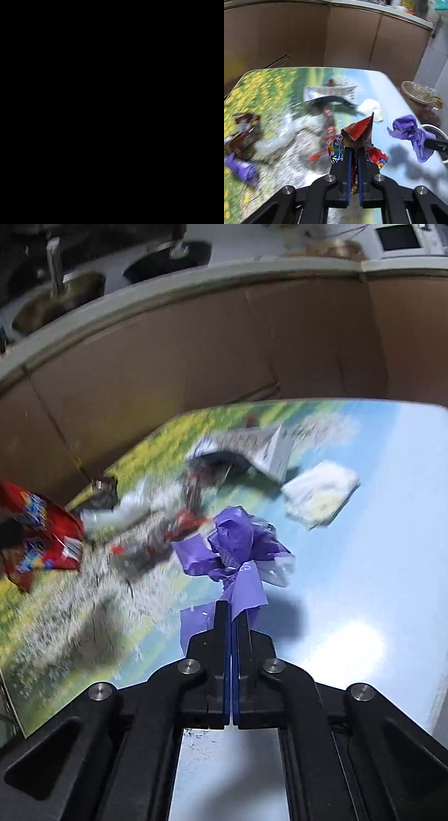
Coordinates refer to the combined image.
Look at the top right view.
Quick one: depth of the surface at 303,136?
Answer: Around 27.5 centimeters.
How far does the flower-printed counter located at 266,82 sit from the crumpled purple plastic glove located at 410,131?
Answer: 43.6 centimeters
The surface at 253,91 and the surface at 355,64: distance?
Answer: Straight line: 104.9 centimeters.
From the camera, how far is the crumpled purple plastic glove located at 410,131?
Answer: The crumpled purple plastic glove located at 410,131 sits about 20.4 centimeters away.
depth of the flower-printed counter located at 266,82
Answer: Close to 41.5 centimeters.
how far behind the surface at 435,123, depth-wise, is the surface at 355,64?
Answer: About 53.0 centimeters.
